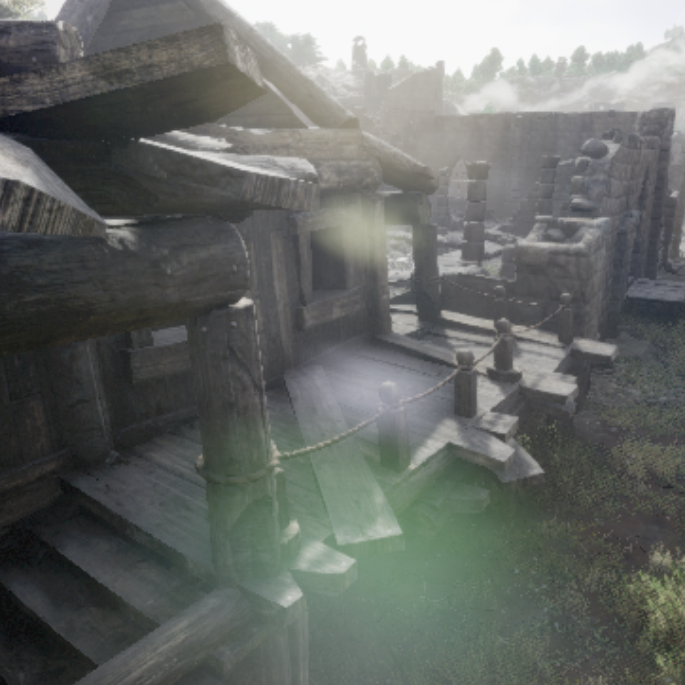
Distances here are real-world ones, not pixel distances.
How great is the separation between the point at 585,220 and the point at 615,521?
6.03m

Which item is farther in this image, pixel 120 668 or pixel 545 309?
pixel 545 309

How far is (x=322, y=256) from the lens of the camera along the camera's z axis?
8290 mm

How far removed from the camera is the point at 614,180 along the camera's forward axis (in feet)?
44.6

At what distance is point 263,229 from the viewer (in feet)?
22.7

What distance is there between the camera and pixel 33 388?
4991 millimetres

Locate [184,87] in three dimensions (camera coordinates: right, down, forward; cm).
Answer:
(-54, -88, 204)

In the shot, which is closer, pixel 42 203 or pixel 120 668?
pixel 42 203

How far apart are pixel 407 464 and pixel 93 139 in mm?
3961

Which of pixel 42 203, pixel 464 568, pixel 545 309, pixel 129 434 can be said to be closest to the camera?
pixel 42 203

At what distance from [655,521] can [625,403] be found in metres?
4.21

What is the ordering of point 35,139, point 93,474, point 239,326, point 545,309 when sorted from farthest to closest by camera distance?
point 545,309 > point 93,474 > point 239,326 > point 35,139

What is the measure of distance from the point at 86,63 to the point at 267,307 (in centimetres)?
512

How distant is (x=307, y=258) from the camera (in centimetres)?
746

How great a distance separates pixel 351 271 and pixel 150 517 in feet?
14.8

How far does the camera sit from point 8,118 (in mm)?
2193

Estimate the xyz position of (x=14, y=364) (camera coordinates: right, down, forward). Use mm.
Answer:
(-2536, 147, 4843)

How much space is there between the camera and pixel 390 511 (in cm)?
475

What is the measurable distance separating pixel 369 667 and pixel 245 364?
3896mm

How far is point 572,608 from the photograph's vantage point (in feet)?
22.0

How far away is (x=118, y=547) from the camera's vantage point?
481 cm

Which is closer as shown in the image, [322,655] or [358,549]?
[358,549]

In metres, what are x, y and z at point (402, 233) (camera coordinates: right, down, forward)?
(2.92, -5.34, 28.82)
